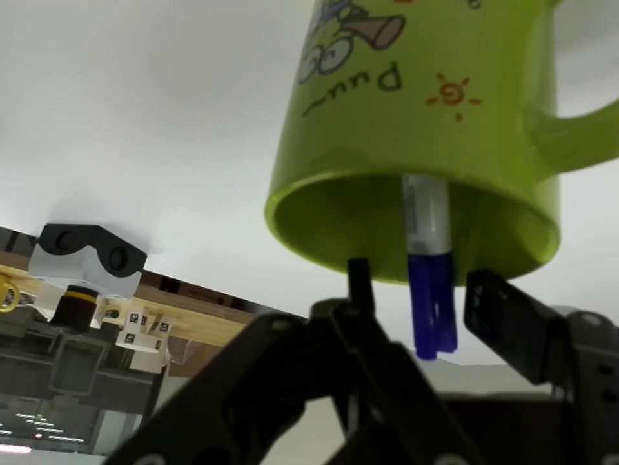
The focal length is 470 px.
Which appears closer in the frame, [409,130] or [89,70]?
[409,130]

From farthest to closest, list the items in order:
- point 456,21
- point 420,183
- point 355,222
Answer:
point 355,222 > point 420,183 > point 456,21

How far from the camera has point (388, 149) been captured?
100 millimetres

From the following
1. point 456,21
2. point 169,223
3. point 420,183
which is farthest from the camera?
point 169,223

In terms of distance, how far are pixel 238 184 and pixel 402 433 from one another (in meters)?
0.285

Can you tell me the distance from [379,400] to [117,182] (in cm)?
34.9

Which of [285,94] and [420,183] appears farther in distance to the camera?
[285,94]

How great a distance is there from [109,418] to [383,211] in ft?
17.574

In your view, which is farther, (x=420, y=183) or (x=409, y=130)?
(x=420, y=183)

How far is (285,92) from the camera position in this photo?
0.804 ft

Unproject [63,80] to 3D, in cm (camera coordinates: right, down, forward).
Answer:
(-13.7, -8.5, 27.4)

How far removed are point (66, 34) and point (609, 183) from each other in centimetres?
29.7

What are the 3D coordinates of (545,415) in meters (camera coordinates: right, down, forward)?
(0.045, 0.035, 0.087)

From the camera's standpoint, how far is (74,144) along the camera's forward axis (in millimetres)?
340

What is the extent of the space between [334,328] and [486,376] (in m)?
0.970

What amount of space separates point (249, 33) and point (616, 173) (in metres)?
0.206

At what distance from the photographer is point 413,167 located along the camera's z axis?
0.324 ft

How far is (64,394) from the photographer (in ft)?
15.472

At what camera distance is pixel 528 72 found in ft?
0.374

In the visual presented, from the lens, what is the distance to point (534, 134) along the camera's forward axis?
0.109m

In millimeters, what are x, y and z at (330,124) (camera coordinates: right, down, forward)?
(5, -25, 110)

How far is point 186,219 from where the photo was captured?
429mm

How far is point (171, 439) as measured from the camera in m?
0.085
